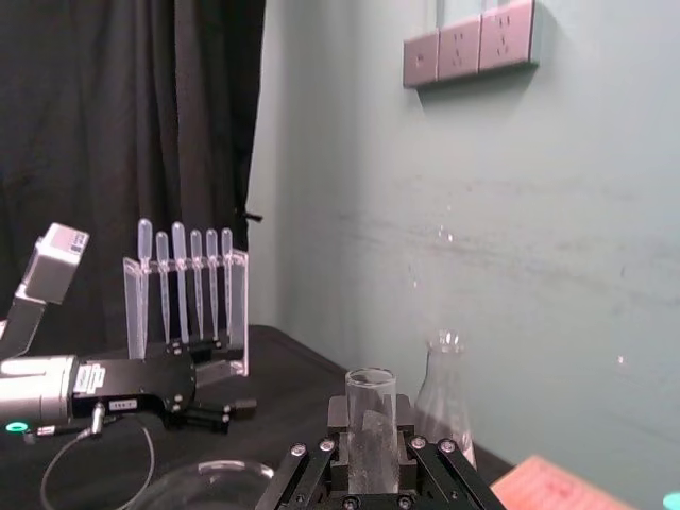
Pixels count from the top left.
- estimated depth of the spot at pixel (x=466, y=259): 814 mm
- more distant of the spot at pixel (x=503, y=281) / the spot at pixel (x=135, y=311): the spot at pixel (x=503, y=281)
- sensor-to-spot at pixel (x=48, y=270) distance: 278 mm
